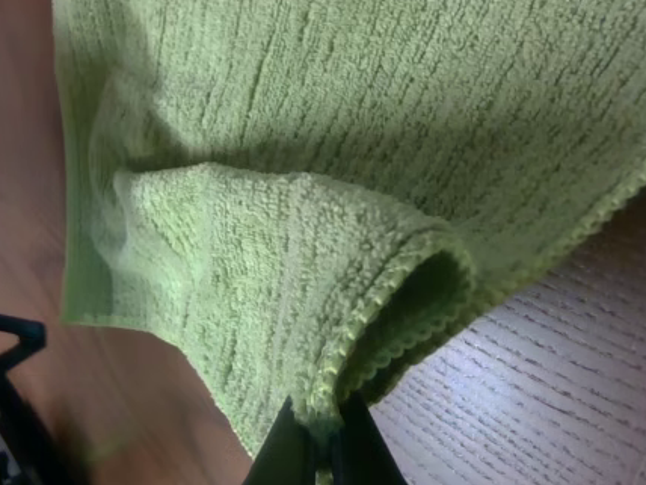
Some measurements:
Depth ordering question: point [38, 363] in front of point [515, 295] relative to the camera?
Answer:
No.
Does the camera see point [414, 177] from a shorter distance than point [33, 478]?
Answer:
Yes.
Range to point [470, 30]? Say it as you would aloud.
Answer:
One hundred thirty millimetres.
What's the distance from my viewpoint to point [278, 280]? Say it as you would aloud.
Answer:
One hundred eighteen millimetres.
